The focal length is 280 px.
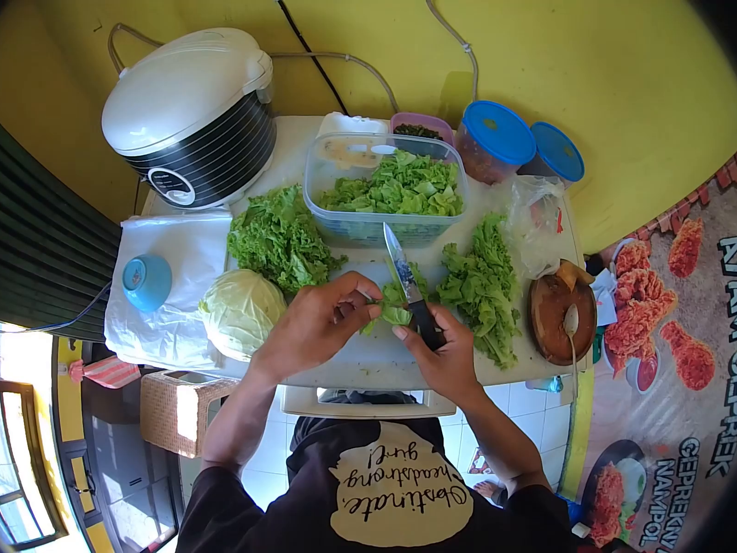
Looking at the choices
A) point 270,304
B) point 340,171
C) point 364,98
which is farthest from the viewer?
point 364,98

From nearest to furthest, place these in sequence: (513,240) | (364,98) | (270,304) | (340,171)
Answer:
(270,304)
(513,240)
(340,171)
(364,98)

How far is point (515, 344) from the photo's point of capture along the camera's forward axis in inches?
16.81

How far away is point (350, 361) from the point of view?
0.40 metres

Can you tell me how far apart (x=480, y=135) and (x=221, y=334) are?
1.651 ft

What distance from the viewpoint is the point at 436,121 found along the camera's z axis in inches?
18.20

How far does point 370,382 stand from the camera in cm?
39.3

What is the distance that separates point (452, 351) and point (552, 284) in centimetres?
28.0

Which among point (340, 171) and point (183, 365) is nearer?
point (183, 365)

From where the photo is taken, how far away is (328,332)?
266 millimetres

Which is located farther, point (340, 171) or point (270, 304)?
point (340, 171)

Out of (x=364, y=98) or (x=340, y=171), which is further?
(x=364, y=98)

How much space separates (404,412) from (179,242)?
0.46 meters

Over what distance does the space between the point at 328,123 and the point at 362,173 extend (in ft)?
0.42

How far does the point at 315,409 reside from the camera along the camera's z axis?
395mm

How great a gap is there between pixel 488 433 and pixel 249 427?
1.013 feet

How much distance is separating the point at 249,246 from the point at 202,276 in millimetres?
121

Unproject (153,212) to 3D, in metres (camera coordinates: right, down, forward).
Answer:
(-0.411, -0.125, 0.421)

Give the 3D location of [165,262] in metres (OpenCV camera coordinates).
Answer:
(-0.343, -0.023, 0.389)

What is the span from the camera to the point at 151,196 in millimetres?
419

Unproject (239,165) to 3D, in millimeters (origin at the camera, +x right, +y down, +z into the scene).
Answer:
(-190, -166, 368)

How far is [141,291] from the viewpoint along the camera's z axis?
0.35 metres

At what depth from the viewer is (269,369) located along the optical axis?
0.25 metres
